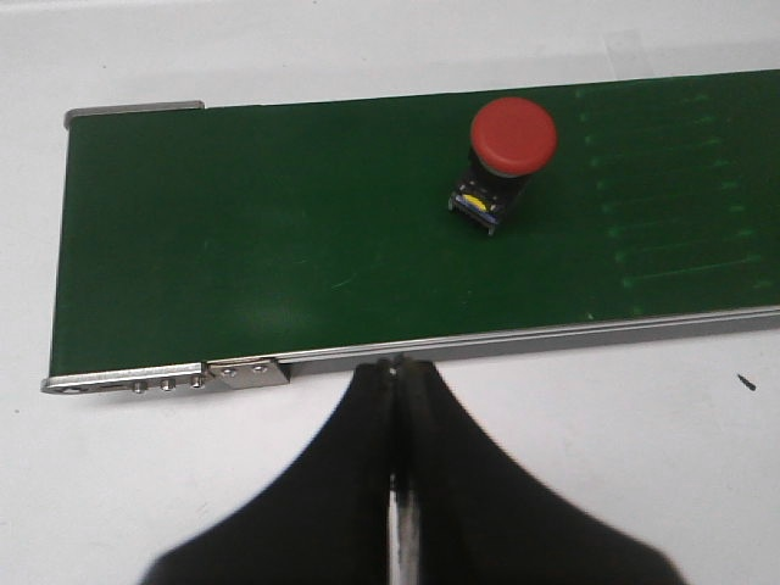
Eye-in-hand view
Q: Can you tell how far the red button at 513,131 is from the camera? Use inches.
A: approximately 10.1 inches
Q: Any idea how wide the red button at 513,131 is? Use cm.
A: approximately 3.6 centimetres
